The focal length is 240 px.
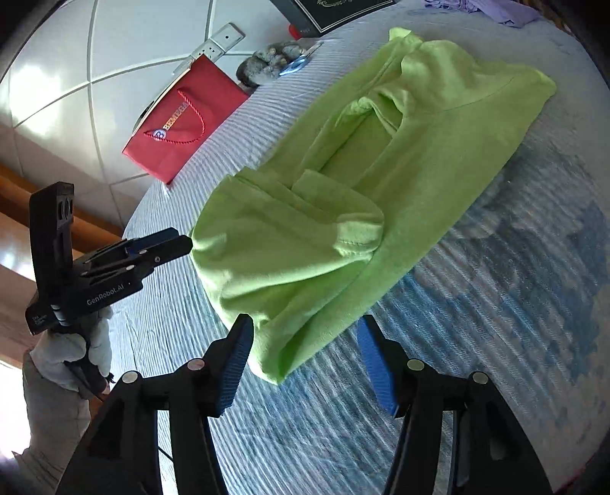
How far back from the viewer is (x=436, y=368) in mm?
109

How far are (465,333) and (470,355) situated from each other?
0.54 inches

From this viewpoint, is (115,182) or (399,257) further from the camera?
(115,182)

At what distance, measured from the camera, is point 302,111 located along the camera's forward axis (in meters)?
0.265

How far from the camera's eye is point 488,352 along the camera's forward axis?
9.4cm

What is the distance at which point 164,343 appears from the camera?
10.50 inches

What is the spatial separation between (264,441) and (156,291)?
28.7 cm

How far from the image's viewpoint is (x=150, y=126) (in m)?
0.333

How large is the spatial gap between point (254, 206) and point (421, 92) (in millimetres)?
188

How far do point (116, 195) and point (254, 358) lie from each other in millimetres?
949

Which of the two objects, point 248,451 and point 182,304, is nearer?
point 248,451

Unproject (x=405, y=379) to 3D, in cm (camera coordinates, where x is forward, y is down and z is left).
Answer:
(7.0, 4.3, -3.7)

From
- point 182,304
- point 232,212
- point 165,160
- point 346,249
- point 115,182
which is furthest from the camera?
point 115,182

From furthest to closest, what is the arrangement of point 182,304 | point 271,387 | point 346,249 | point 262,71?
point 262,71 → point 182,304 → point 271,387 → point 346,249

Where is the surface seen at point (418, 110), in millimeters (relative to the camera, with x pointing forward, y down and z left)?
(149, -123, -96)

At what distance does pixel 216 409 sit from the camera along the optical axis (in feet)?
0.198

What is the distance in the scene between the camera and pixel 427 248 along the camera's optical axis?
0.427ft

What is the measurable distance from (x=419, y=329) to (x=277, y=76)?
48.1 centimetres

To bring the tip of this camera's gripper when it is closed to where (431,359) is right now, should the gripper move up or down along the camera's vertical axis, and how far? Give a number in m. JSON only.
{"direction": "down", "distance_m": 0.022}

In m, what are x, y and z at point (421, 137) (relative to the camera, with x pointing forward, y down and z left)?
(0.148, -0.094, -0.092)

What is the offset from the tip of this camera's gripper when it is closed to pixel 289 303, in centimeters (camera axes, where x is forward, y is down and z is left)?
(2.0, -0.7, 1.0)

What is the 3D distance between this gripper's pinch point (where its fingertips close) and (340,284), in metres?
0.034

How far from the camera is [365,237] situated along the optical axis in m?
0.128

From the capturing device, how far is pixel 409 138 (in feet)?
0.494

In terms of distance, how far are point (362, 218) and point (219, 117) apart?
43.5 cm

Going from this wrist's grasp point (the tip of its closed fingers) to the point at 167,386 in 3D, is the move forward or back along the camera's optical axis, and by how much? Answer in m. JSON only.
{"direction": "back", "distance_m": 0.067}

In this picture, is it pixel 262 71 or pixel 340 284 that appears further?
pixel 262 71
